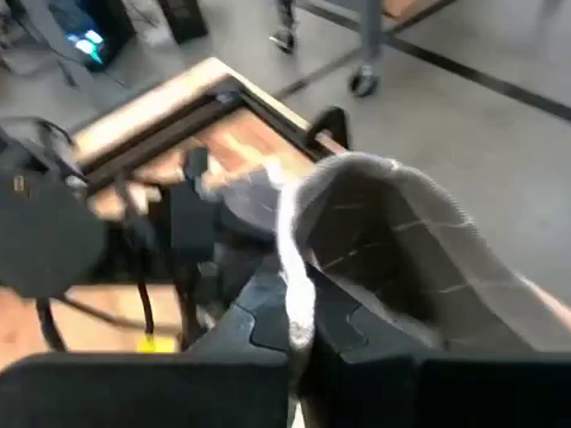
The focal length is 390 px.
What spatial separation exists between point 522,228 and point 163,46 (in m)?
2.235

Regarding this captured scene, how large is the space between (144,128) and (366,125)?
1147 mm

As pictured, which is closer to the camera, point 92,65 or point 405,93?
point 405,93

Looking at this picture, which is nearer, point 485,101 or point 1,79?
point 485,101

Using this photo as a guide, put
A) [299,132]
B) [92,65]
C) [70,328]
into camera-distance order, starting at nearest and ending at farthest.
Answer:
1. [70,328]
2. [299,132]
3. [92,65]

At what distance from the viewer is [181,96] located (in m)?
0.684

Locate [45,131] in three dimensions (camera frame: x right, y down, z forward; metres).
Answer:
(-0.423, -0.146, 0.641)

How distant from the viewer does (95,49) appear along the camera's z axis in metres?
2.350

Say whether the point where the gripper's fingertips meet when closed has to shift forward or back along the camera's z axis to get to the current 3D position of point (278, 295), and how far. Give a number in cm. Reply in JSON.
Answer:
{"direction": "back", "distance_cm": 3.0}

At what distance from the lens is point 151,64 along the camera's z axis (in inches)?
91.25

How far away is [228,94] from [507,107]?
1.306m

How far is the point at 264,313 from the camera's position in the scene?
7.1 cm

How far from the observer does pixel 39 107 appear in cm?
231.1

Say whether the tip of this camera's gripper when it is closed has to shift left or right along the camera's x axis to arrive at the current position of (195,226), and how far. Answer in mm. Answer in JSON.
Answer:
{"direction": "left", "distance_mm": 60}

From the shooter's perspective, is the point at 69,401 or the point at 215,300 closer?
the point at 69,401

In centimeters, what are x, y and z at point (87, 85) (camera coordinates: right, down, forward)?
(-104.8, -68.4, 194.2)

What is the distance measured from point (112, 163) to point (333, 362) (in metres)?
0.615

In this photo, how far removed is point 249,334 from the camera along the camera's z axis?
0.207 feet

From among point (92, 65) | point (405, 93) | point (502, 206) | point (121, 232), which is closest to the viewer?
point (121, 232)

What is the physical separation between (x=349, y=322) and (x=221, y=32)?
261.9cm

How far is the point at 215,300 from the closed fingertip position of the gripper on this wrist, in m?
0.181

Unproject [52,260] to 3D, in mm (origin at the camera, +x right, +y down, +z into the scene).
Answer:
(-128, 26, 201)

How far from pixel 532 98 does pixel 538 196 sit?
1.612 ft

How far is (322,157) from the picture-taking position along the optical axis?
51.2 cm

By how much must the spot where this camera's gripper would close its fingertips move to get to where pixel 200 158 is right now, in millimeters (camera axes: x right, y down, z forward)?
(-73, -66, 220)

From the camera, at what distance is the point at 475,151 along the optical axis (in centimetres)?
142.8

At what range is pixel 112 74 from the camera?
2.353 m
